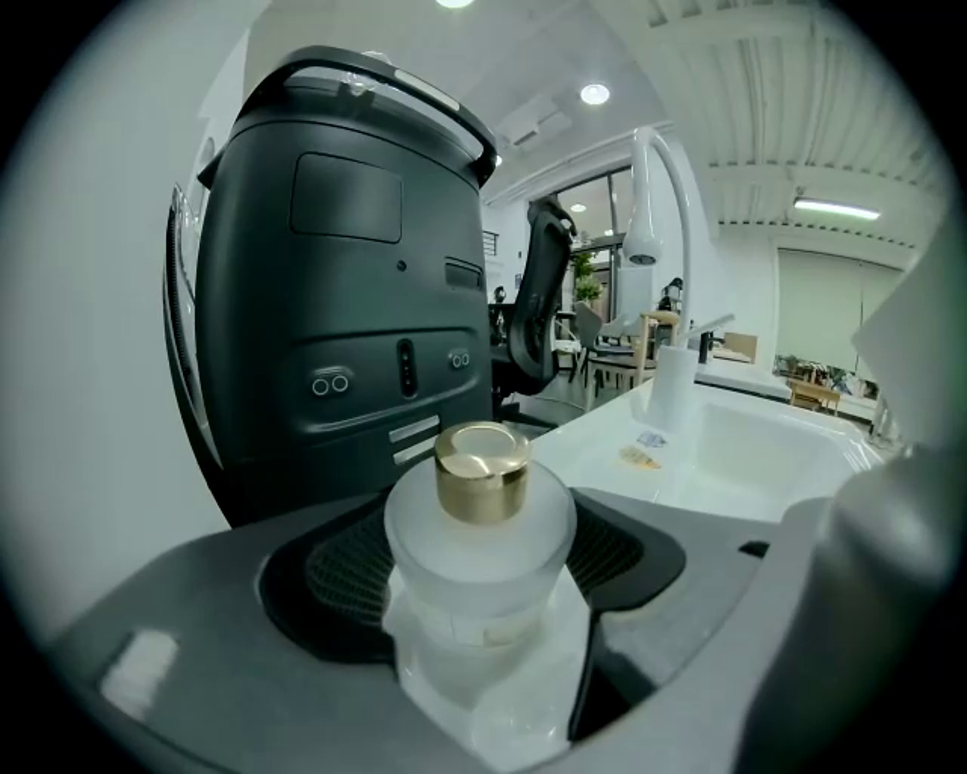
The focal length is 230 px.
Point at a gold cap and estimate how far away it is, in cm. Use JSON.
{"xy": [481, 458], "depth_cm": 6.1}
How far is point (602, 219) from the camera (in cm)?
420.2
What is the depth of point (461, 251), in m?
0.397
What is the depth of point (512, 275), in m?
6.094
